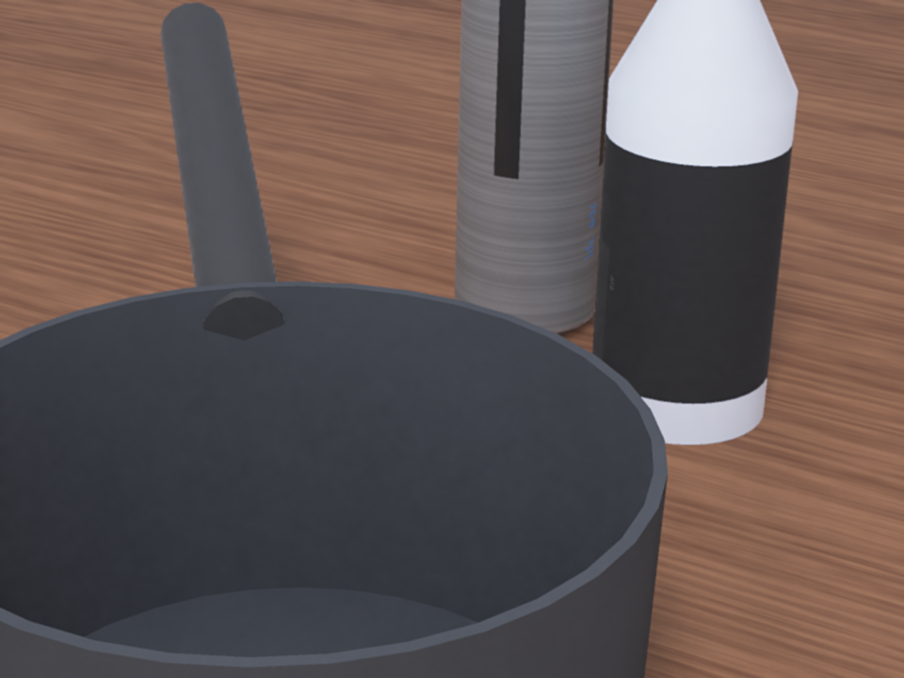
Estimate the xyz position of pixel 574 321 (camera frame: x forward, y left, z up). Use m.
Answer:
(0.667, -0.045, 0.006)

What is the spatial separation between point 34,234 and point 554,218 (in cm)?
23.2

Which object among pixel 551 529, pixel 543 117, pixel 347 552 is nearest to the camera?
pixel 551 529

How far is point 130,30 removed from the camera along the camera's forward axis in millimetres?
1021

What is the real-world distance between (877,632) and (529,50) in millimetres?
231

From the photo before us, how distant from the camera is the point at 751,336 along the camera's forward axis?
0.589m

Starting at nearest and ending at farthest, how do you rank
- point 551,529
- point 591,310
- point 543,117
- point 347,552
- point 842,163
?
1. point 551,529
2. point 347,552
3. point 543,117
4. point 591,310
5. point 842,163

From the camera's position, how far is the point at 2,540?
1.480 ft

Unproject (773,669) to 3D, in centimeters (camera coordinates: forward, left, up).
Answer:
(48.6, -8.6, -8.8)

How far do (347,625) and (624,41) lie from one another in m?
0.596

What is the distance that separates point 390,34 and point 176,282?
14.14 inches

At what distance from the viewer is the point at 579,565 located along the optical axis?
17.96 inches

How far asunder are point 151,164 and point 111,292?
0.469ft

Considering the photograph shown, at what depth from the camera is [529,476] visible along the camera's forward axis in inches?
18.36

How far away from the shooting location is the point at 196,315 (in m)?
0.471

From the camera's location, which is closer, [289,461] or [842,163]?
[289,461]

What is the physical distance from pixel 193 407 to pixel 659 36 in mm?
189

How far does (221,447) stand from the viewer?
1.600 ft

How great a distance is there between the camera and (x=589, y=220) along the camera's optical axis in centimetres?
65.4

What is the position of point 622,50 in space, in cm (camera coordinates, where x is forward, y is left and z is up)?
(100.7, -9.5, 16.0)

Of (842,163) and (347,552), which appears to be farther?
(842,163)

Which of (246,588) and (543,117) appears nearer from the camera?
(246,588)

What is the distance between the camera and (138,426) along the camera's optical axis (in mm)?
475
